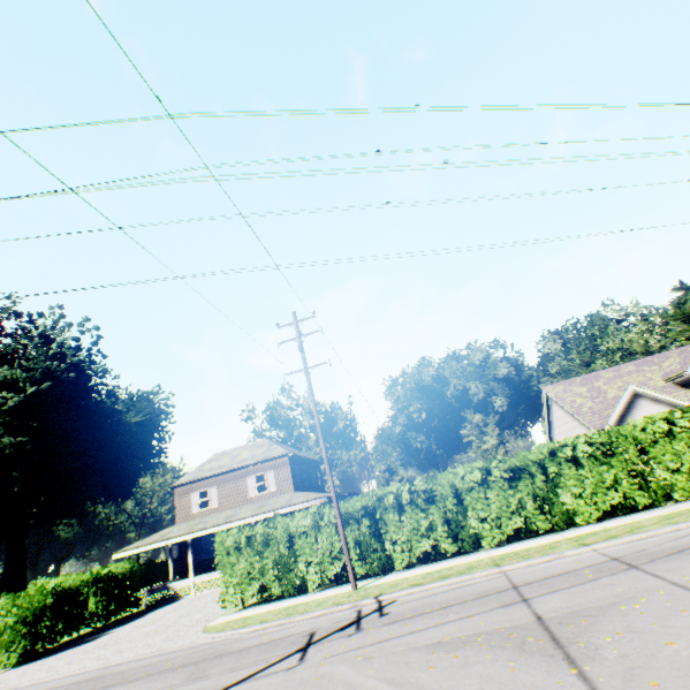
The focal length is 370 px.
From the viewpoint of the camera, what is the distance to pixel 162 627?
16.7 meters

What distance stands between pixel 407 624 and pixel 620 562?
557 cm

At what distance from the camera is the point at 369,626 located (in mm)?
9494

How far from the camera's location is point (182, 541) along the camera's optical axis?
29.1 meters

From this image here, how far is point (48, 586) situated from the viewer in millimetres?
19211

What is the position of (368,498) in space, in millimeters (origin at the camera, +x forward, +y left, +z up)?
(16363, -1002, -6868)

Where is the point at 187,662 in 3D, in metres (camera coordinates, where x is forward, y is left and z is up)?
(10.34, 4.48, -9.05)

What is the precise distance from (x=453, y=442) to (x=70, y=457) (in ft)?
185

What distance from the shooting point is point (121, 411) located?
46.4 metres

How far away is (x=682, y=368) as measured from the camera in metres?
24.6

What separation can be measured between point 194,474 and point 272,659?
25.4 meters

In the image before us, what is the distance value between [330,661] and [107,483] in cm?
5990

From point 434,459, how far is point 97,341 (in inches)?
2238

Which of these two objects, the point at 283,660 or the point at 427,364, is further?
the point at 427,364

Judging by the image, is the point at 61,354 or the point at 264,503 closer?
the point at 264,503

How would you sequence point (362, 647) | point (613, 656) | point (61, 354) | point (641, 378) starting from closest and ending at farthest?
point (613, 656) < point (362, 647) < point (641, 378) < point (61, 354)

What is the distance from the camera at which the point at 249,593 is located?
15245 millimetres

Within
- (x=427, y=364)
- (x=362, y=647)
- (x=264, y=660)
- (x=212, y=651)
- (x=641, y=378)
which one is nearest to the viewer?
(x=362, y=647)

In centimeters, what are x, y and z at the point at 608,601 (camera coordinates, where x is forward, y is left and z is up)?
(724, -511, -502)

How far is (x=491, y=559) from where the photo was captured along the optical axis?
41.8 ft

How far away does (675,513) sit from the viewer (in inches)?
489

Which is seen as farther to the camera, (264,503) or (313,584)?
(264,503)

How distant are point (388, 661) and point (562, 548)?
7498 mm
